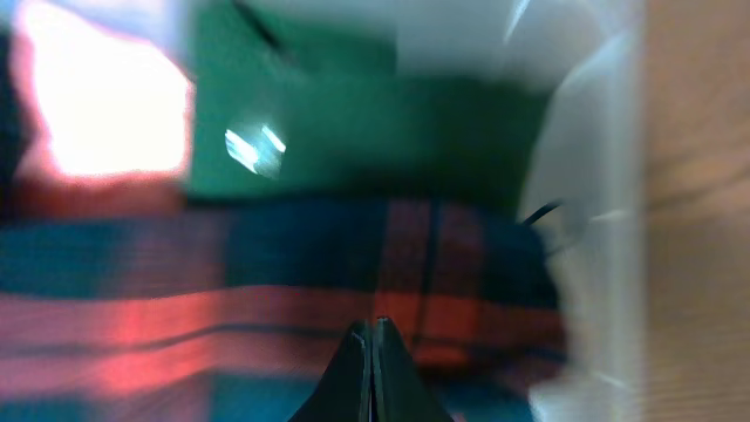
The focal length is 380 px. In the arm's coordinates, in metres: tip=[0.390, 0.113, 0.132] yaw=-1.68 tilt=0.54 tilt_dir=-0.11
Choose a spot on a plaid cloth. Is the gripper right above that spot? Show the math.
Plaid cloth: at (176, 317)
Where the gripper would land: (372, 292)
Error right in the image ≈ -0.093 m
Error up in the image ≈ -0.006 m
Image right, in the arm's axes = (cos(yaw), sin(yaw)) = (cos(-1.68), sin(-1.68)) = (-0.109, -0.994)
Image up, in the arm's axes = (-sin(yaw), cos(yaw)) = (0.994, -0.109)
Move = error right × image right + error up × image up = -0.093 × (-0.109, -0.994) + (-0.006) × (0.994, -0.109) = (0.004, 0.093) m
Target = tip + move = (0.390, 0.113) + (0.004, 0.093) = (0.394, 0.206) m
Length of the move = √(0.004² + 0.093²) = 0.093 m
Lined up (within 0.02 m)? 0.093 ≥ 0.02, so no
